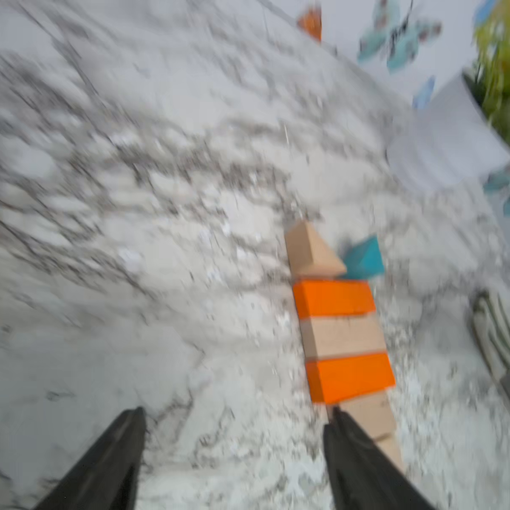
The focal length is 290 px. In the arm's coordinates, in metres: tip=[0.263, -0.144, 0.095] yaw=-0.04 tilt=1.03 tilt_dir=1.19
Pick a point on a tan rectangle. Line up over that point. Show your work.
Tan rectangle: at (335, 337)
Going straight down, the gripper lands at: (156, 416)
Error right in the image ≈ 0.134 m
Error up in the image ≈ 0.052 m
Image right, in the arm's axes = (cos(yaw), sin(yaw)) = (cos(-0.04), sin(-0.04)) = (0.999, -0.040)
Image up, in the arm's axes = (-sin(yaw), cos(yaw)) = (0.040, 0.999)
Move = error right × image right + error up × image up = 0.134 × (0.999, -0.040) + 0.052 × (0.040, 0.999) = (0.136, 0.047) m
New position = tip + move = (0.263, -0.144) + (0.136, 0.047) = (0.399, -0.097) m
Distance to move = √(0.136² + 0.047²) = 0.144 m
Lined up to begin with (within 0.02 m)? 0.144 ≥ 0.02, so no
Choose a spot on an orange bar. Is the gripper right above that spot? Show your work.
Orange bar: at (324, 298)
Going straight down, the gripper lands at: (156, 416)
Error right in the image ≈ 0.127 m
Error up in the image ≈ 0.080 m
Image right, in the arm's axes = (cos(yaw), sin(yaw)) = (cos(-0.04), sin(-0.04)) = (0.999, -0.040)
Image up, in the arm's axes = (-sin(yaw), cos(yaw)) = (0.040, 0.999)
Move = error right × image right + error up × image up = 0.127 × (0.999, -0.040) + 0.080 × (0.040, 0.999) = (0.130, 0.075) m
New position = tip + move = (0.263, -0.144) + (0.130, 0.075) = (0.393, -0.069) m
Distance to move = √(0.130² + 0.075²) = 0.150 m
Lined up (within 0.02 m)? 0.150 ≥ 0.02, so no
